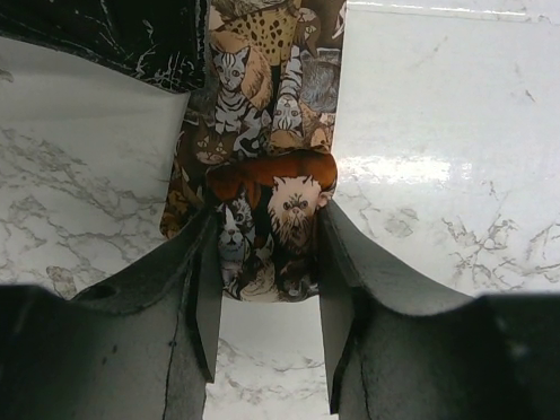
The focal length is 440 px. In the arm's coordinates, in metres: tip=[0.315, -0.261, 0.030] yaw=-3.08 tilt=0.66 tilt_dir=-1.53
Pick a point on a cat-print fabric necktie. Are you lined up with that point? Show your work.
Cat-print fabric necktie: pixel (253, 159)
Where the gripper would land if lowered vertically: (271, 208)
Gap right in the picture ≈ -0.005 m
Gap up in the picture ≈ 0.018 m
Picture right, in the arm's axes = (cos(yaw), sin(yaw)) = (cos(-3.08), sin(-3.08)) = (-0.998, -0.062)
Picture up, in the arm's axes = (-sin(yaw), cos(yaw)) = (0.062, -0.998)
Move = gap right × picture right + gap up × picture up = -0.005 × (-0.998, -0.062) + 0.018 × (0.062, -0.998) = (0.006, -0.018) m
Target = tip + move = (0.315, -0.261) + (0.006, -0.018) = (0.321, -0.279) m
Length of the move = √(0.006² + (-0.018)²) = 0.019 m
Lined up (within 0.02 m)? 0.019 < 0.02, so yes
